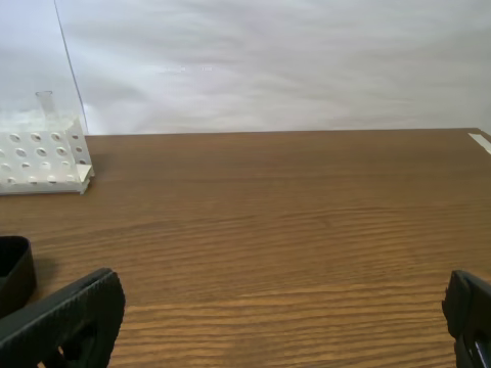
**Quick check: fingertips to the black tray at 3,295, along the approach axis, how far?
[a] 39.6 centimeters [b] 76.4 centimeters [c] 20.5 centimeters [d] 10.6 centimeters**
[d]

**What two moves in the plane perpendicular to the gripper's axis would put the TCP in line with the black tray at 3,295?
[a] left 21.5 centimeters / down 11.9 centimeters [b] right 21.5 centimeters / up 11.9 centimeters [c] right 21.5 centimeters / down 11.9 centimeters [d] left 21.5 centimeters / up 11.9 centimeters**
[a]

